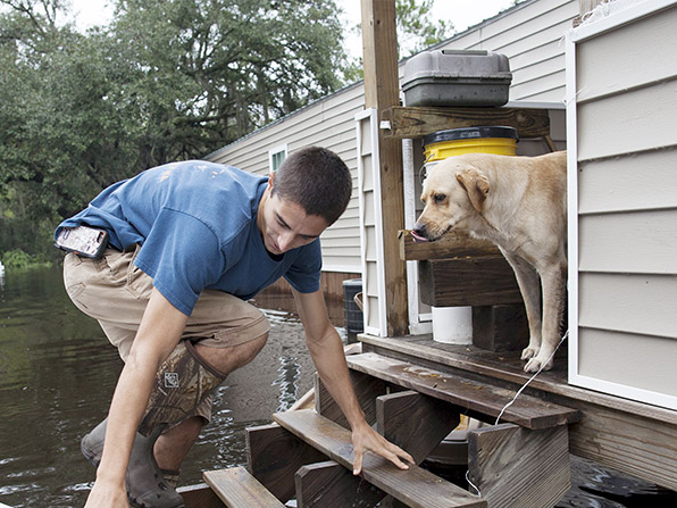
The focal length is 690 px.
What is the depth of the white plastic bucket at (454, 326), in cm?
353.7
